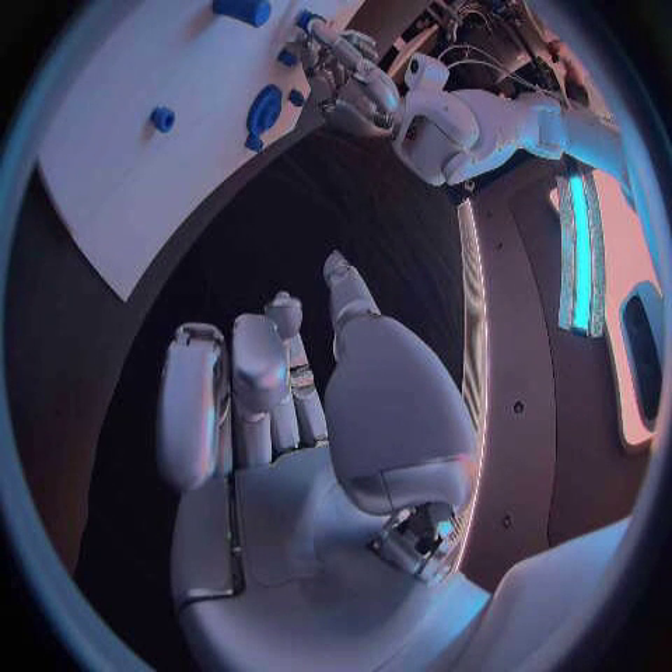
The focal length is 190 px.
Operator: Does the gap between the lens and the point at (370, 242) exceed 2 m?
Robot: no
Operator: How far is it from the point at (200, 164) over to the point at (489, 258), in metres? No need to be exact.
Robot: 2.31 m
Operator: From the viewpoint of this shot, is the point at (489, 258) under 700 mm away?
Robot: no
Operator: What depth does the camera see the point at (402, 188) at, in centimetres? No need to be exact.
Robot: 127 cm
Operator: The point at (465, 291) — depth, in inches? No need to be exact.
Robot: 58 in
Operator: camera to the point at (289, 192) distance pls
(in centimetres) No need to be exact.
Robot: 73 cm
